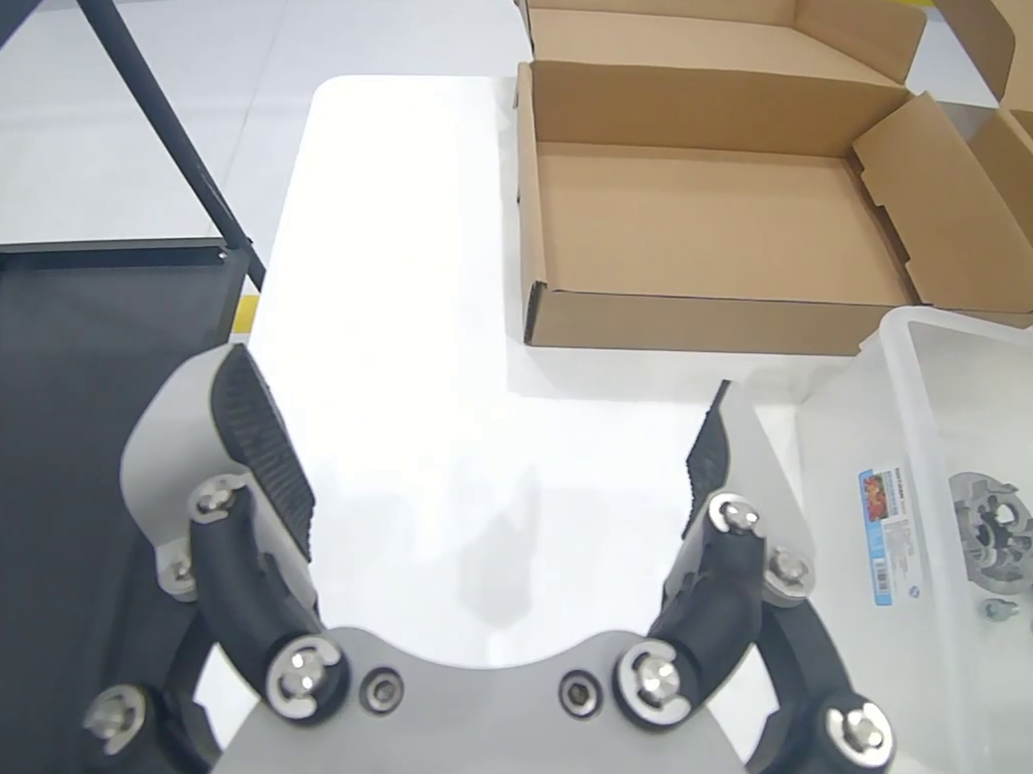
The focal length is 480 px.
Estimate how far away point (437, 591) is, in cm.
25.0
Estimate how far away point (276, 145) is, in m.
1.190
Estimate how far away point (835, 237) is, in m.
0.368
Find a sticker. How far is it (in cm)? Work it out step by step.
Location: (883, 489)
Edges: (883, 467), (901, 603)
Apparent span = sqrt((901 - 883)^2 + (603 - 467)^2) = 137 px
True span ≈ 5.9 cm
Depth = focal length * true span / apparent span = 480 * 5.9 / 137 = 20.7 cm
